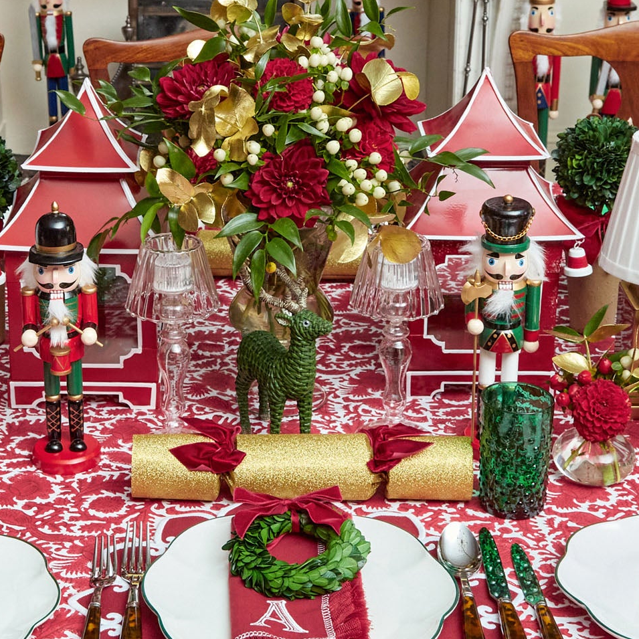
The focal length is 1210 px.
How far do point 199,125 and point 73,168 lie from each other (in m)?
0.24

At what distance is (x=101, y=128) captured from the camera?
1.32 m

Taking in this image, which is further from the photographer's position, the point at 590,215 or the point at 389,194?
the point at 590,215

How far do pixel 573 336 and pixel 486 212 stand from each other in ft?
0.51

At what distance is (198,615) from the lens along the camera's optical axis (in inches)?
38.0

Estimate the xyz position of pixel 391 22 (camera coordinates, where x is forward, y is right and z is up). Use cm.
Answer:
(408, 25, 102)

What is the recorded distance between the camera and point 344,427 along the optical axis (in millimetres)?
1288

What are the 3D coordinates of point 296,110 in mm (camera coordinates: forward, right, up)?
(1105, -21, 193)

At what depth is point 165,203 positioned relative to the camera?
1.15 metres

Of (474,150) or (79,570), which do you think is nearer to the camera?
(79,570)

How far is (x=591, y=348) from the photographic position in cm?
147

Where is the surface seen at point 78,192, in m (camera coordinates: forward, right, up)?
(1.31, -0.26, 0.14)

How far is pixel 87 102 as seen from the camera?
4.47 ft

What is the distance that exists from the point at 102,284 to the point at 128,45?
1.08 meters

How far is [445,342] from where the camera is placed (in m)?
1.34

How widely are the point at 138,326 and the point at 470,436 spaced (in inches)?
14.5

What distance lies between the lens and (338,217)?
45.6 inches

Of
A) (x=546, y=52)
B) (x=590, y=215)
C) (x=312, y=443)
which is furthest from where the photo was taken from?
(x=546, y=52)

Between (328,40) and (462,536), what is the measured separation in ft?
1.61

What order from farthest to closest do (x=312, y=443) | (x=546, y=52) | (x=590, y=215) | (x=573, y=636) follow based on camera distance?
(x=546, y=52) > (x=590, y=215) > (x=312, y=443) > (x=573, y=636)

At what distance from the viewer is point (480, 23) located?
3629 mm

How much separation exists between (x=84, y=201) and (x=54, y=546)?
392mm
